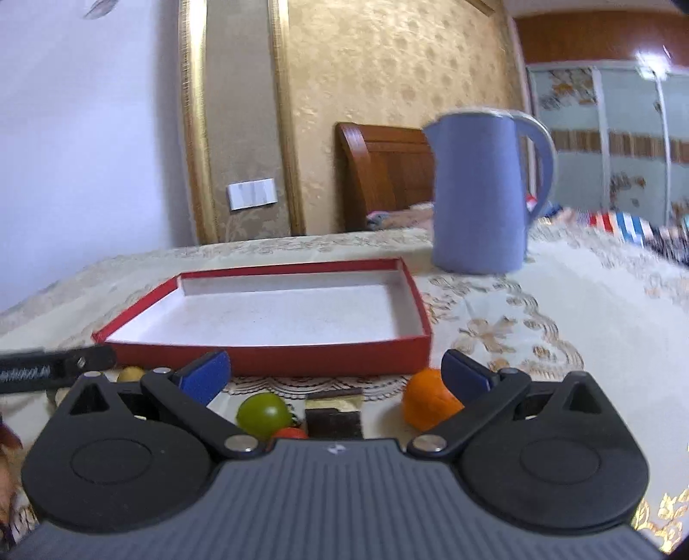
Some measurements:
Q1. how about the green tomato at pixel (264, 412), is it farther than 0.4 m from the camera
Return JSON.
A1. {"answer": false}

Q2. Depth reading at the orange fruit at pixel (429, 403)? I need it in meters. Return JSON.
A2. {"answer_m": 0.169}

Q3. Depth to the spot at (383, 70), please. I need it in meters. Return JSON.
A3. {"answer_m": 1.380}

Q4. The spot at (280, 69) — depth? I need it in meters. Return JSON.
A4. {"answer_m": 1.022}

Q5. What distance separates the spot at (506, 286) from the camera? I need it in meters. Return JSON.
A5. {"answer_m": 0.367}

